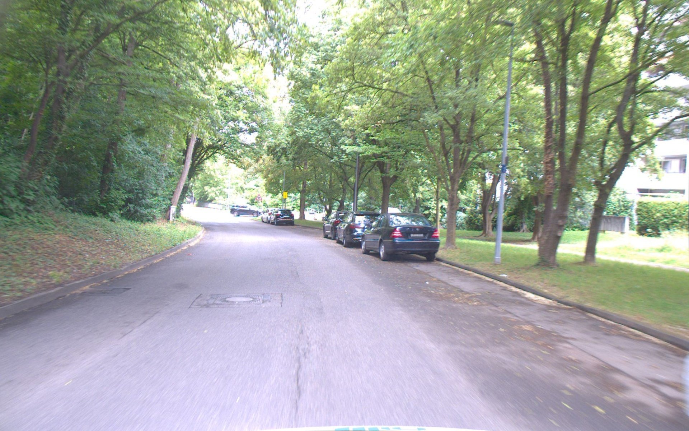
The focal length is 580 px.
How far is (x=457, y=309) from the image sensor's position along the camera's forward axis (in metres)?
8.96

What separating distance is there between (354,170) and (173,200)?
18.1m

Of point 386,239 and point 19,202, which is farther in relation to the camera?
point 386,239

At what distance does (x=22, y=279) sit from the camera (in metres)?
9.72

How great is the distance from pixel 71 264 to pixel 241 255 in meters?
7.43

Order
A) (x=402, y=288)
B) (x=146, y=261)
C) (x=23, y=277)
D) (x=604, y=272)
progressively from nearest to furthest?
(x=23, y=277), (x=402, y=288), (x=604, y=272), (x=146, y=261)

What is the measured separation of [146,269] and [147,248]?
15.7 ft

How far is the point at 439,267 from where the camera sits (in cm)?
1585

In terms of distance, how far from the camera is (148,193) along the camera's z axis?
101 ft

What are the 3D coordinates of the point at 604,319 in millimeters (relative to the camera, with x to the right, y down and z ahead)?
(3685, 1484, 8402)

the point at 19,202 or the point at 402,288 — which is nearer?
the point at 402,288

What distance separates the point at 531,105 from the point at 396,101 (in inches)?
192

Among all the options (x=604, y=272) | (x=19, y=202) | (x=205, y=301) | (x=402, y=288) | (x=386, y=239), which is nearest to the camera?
(x=205, y=301)

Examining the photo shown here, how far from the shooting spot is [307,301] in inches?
381

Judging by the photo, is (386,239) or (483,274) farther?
(386,239)

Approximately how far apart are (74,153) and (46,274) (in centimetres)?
1402

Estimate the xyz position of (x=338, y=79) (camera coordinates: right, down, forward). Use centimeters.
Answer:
(-37, -418, 1917)

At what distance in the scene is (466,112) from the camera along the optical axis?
60.7 feet

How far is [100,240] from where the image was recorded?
16869 millimetres

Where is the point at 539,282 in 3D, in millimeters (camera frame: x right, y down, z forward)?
(3883, 1381, 11864)

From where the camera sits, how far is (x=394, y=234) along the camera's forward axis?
1705 cm

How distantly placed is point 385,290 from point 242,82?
1927 cm

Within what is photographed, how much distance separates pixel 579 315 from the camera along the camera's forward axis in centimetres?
870
